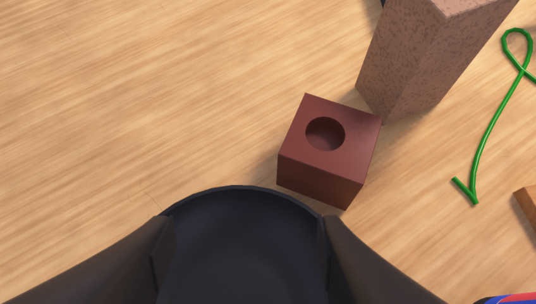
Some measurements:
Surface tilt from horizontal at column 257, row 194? 61 deg
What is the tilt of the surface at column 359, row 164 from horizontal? 0 deg
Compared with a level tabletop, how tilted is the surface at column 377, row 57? 90 deg
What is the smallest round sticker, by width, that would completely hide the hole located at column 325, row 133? 1.1 inches
